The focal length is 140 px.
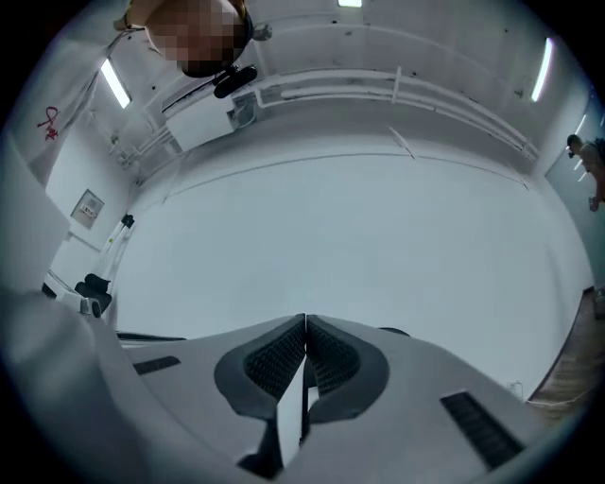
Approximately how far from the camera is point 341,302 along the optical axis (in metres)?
0.517

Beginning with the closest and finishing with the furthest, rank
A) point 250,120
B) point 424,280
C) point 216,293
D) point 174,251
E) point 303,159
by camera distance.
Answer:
point 424,280 < point 216,293 < point 174,251 < point 303,159 < point 250,120

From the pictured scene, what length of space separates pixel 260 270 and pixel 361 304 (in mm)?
452

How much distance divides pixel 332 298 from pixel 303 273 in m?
0.154

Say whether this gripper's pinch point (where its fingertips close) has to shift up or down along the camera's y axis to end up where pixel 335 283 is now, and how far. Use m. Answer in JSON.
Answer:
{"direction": "down", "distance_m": 0.107}

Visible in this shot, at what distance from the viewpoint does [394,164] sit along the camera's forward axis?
83.6cm

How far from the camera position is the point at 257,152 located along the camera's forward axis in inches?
44.69

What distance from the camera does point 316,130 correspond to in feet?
3.939

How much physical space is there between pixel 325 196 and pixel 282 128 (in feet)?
4.021

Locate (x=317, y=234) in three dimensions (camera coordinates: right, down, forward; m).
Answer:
(0.064, -0.041, 0.672)

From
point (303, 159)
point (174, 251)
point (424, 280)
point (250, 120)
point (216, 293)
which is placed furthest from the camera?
point (250, 120)

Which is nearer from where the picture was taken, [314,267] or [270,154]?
[314,267]

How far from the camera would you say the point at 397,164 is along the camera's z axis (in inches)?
32.87

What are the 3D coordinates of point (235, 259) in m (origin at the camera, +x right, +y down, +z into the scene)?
(-0.341, 0.080, 0.673)

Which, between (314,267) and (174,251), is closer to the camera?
(314,267)

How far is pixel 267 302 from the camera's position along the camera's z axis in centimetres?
56.0

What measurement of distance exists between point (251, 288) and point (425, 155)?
62.28 inches

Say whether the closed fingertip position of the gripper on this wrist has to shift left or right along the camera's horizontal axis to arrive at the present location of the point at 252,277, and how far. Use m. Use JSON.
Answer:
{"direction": "left", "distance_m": 0.225}

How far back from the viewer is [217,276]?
0.644 metres

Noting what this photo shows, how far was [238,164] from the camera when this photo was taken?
109.4cm

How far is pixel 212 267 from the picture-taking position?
669 millimetres

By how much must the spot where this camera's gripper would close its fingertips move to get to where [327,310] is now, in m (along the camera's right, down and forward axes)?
(0.098, 0.203, 0.406)

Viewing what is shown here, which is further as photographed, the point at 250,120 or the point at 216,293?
the point at 250,120

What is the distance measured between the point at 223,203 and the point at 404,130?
184.0cm

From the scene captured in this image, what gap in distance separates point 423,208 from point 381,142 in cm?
76.3

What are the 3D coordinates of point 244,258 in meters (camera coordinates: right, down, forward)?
(-0.292, 0.074, 0.670)

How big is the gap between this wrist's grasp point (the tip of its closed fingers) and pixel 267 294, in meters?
0.519
